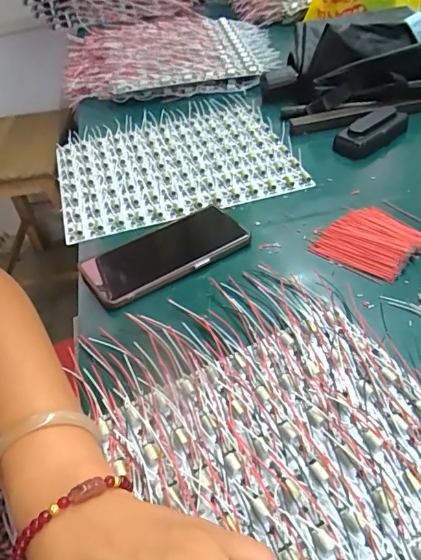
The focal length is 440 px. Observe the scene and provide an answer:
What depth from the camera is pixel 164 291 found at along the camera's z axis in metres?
0.417

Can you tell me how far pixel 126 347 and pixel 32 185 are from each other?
0.924 m

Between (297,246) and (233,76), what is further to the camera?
(233,76)

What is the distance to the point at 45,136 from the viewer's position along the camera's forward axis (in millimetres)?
1222

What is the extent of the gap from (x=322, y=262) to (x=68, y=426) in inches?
10.96

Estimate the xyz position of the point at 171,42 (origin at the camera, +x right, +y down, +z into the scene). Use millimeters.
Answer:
(-65, -414, 844)

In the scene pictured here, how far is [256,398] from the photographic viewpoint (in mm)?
317

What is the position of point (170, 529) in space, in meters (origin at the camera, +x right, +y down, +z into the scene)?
(-0.019, 0.121, 0.201)

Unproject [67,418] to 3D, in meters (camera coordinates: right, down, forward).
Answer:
(-0.084, 0.083, 0.258)

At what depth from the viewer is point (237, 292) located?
1.333 ft

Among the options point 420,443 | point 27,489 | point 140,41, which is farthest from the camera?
point 140,41

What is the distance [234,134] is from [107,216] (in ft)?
0.743

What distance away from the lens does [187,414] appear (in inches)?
12.44

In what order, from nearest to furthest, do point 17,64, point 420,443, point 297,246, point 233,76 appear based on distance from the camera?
point 420,443 < point 297,246 < point 233,76 < point 17,64

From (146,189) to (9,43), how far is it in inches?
36.42

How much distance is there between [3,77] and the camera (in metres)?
1.292

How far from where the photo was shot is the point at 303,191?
1.719 ft

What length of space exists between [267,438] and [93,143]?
522mm

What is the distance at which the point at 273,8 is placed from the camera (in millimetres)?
937

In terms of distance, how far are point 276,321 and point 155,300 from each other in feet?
0.366

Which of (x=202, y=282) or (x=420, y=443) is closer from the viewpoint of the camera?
(x=420, y=443)

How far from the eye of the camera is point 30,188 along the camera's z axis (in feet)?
3.845

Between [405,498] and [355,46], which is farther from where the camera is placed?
[355,46]
